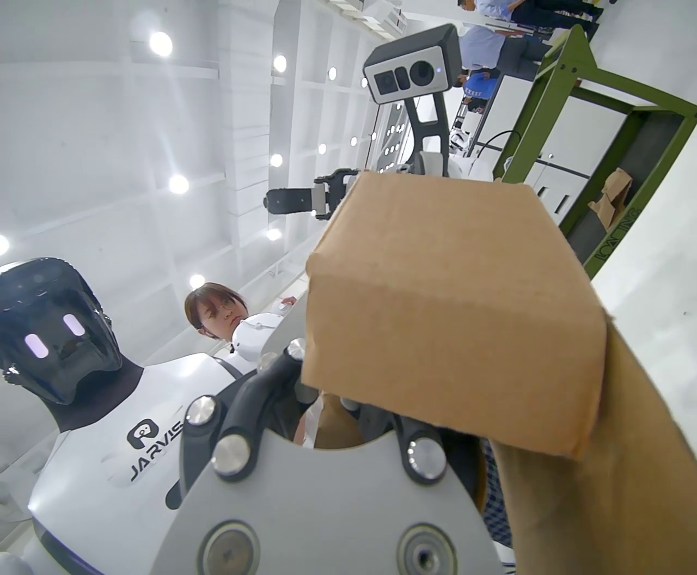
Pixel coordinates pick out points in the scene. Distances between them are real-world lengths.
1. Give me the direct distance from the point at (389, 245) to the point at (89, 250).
405.8 centimeters
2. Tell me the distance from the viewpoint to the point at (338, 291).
7.2 centimeters
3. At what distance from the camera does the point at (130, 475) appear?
26.1 centimeters
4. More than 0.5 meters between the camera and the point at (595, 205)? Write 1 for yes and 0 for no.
1
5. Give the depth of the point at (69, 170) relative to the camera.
247.9 centimeters
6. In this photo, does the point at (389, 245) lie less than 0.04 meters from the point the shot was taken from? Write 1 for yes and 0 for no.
0
